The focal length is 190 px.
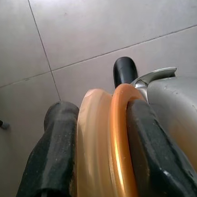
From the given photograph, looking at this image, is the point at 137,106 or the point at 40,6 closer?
the point at 137,106

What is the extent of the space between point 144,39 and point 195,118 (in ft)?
1.679

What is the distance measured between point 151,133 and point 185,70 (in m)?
0.598

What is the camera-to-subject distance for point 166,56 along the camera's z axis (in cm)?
60.2

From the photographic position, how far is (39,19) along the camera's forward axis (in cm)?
61.4

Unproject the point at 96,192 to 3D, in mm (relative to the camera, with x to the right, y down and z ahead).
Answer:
(-1, 35, 71)

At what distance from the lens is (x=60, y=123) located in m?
0.079

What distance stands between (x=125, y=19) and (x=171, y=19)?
135 millimetres

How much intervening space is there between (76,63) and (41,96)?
16.7 centimetres

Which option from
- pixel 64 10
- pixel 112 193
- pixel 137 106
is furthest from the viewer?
pixel 64 10

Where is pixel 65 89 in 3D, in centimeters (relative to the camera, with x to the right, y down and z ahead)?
(-11.2, -3.1, 63.8)

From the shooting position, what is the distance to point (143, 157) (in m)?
0.065

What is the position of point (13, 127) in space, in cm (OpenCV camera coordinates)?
(-31.1, 10.5, 67.0)

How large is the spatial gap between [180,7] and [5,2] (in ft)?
1.819

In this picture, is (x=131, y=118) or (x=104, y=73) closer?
(x=131, y=118)

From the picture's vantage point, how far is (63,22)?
24.03 inches

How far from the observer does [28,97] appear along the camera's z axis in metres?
0.647

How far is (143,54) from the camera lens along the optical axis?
0.607 m

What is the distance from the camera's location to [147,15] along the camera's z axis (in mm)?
590

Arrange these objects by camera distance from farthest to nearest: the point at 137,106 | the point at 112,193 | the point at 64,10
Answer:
the point at 64,10
the point at 137,106
the point at 112,193

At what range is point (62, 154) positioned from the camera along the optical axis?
6.3cm

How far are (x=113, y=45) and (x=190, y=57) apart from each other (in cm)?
23.6

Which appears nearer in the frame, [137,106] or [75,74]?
[137,106]
